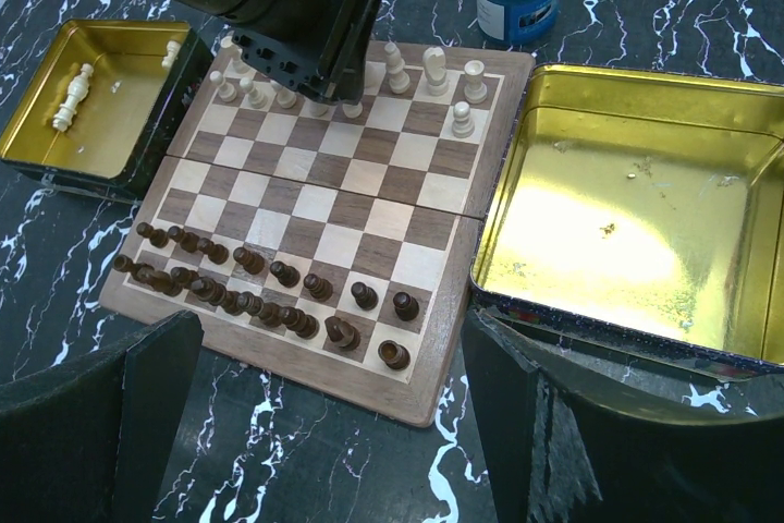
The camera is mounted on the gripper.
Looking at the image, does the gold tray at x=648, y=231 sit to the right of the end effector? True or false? true
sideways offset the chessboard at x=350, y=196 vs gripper 0.3 inches to the right
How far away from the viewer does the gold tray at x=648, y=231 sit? 12.3 inches
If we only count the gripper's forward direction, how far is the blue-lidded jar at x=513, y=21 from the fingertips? 11.8 inches
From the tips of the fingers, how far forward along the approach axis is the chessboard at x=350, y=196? 7.4 inches
